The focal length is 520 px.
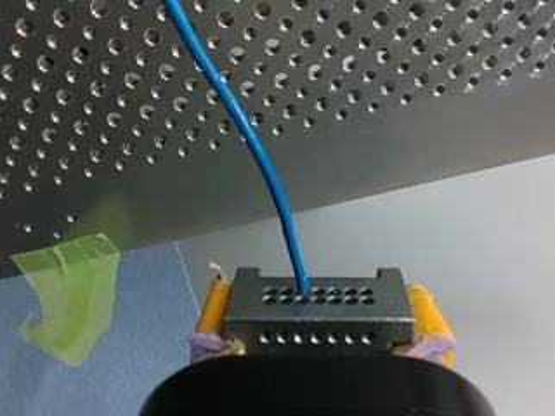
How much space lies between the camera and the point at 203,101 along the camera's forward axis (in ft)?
1.003

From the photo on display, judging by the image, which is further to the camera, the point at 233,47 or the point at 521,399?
the point at 521,399

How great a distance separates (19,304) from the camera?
0.437m

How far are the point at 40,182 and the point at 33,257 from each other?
0.066 metres

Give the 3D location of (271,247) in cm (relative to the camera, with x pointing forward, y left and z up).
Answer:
(37.7, 0.4, -2.8)

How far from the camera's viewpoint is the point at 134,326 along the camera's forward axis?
1.526 ft

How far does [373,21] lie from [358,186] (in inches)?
4.32

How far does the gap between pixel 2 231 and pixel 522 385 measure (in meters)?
0.501

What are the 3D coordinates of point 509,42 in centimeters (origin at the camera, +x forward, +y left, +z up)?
(29.2, -13.1, 9.4)

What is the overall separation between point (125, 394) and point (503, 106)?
0.444 m

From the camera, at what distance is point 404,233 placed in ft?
1.247

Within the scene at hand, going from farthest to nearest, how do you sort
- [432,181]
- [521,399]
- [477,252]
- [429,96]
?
1. [521,399]
2. [477,252]
3. [432,181]
4. [429,96]

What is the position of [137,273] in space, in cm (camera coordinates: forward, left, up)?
(41.5, 10.8, -5.1)

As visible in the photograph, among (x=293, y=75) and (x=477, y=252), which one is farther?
(x=477, y=252)

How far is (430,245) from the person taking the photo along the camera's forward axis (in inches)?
15.37

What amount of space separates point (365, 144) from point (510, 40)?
101mm

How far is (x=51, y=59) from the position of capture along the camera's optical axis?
0.290 m

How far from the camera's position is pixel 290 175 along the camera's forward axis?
34.3 centimetres

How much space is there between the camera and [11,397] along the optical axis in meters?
0.522

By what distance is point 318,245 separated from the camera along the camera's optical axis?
1.259 ft

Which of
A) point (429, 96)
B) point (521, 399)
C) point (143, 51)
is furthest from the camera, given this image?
point (521, 399)

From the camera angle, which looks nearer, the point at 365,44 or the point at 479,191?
the point at 365,44

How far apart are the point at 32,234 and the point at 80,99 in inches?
4.44
